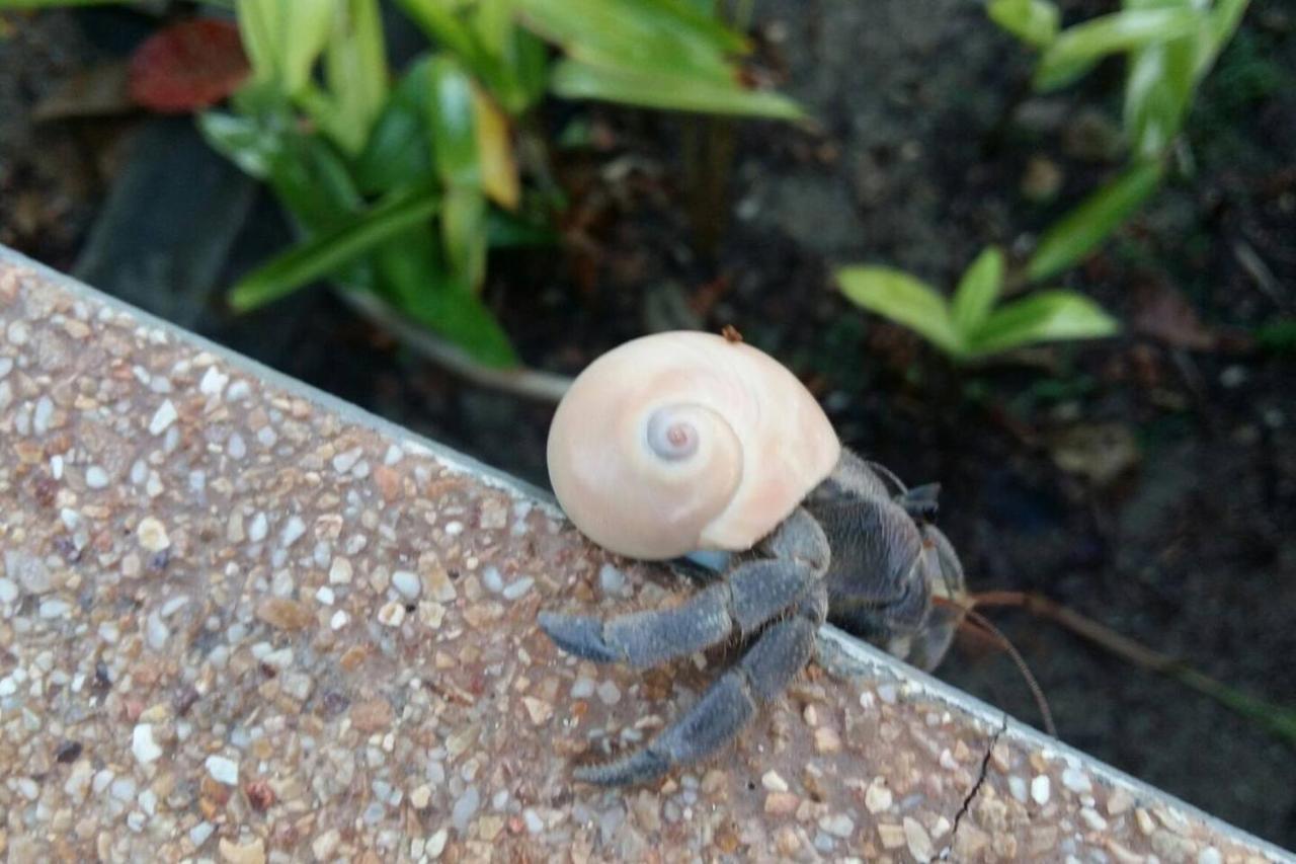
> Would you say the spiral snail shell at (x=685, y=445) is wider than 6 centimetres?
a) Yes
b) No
b
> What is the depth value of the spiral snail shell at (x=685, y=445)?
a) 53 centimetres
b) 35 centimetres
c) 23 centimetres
c
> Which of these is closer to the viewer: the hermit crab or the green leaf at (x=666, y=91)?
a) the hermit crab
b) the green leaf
a
